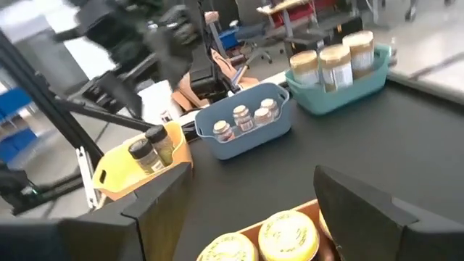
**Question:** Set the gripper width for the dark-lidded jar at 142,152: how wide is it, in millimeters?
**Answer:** 41 millimeters.

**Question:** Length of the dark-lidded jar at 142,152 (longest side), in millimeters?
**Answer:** 74 millimeters.

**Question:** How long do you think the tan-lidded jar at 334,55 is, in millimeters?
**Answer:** 91 millimeters.

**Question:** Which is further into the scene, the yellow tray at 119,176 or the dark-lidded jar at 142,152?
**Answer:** The yellow tray.

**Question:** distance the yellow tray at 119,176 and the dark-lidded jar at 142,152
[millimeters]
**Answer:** 150 millimeters.

